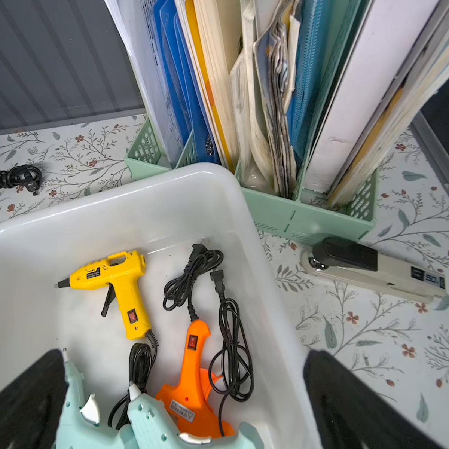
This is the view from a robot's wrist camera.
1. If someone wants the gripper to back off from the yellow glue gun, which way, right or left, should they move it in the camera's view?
Right
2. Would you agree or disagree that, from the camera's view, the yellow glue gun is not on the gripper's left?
Disagree
